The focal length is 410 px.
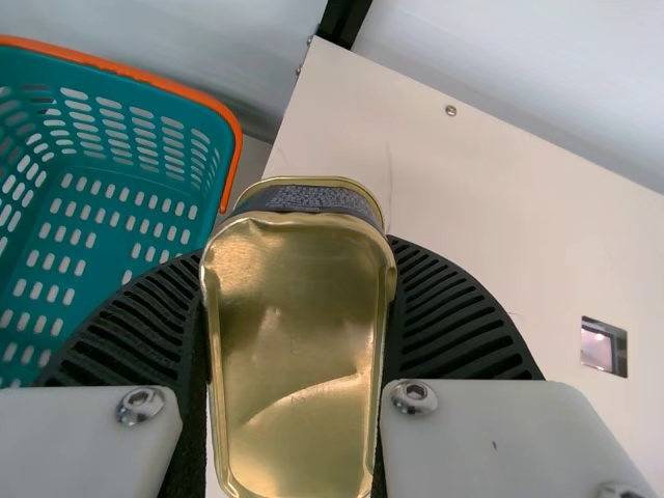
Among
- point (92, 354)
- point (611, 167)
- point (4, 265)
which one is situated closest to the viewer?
point (92, 354)

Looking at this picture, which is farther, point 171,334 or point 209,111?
point 209,111

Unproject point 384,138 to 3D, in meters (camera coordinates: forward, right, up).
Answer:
(0.421, 0.054, 0.108)

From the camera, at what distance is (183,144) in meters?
0.486

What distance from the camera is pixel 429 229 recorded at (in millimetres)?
403

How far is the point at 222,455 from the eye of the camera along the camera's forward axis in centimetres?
11.2

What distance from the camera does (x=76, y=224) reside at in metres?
0.521

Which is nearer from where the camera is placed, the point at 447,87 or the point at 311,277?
the point at 311,277

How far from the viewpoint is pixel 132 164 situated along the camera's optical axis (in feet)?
1.763

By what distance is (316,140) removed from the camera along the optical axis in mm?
397

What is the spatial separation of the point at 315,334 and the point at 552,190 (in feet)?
1.510

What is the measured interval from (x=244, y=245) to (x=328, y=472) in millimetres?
69

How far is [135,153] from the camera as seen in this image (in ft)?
1.691

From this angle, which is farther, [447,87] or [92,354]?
[447,87]

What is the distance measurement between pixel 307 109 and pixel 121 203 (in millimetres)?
308

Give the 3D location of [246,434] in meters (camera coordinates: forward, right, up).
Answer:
(0.110, -0.023, -0.052)

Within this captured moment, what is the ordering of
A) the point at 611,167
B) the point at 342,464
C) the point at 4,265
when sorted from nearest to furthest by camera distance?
the point at 342,464 → the point at 4,265 → the point at 611,167

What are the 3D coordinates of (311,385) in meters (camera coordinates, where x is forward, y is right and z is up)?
(0.106, -0.005, -0.037)

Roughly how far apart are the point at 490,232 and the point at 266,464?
0.371m

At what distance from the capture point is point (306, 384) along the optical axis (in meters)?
0.106

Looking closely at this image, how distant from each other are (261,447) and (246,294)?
1.79 inches

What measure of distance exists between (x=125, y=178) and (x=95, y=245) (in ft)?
0.327

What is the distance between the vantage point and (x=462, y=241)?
16.19 inches
